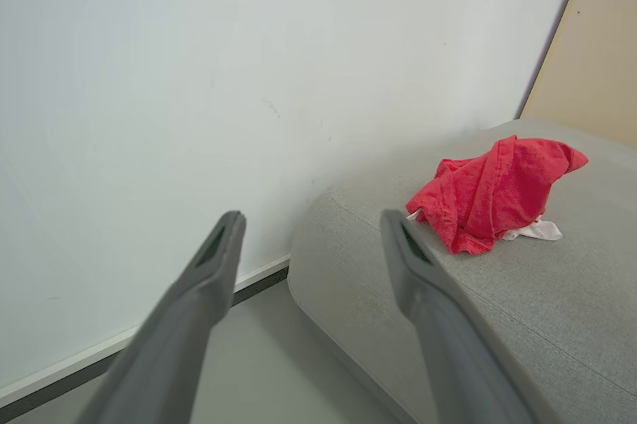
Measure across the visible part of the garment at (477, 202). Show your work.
True size ≈ 17.5 cm
Edges: (442, 240), (538, 139)
Size in pixels = √((538 − 442)² + (240 − 139)²) = 139 px
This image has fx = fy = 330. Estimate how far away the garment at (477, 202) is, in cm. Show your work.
Distance = focal length × true size / size in pixels = 330 × 17.5 / 139 = 41.5 cm
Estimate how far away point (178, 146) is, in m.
0.491
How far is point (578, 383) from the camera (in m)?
0.324
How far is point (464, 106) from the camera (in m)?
1.119
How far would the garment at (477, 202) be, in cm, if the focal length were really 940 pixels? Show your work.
Distance = focal length × true size / size in pixels = 940 × 17.5 / 139 = 118.3 cm
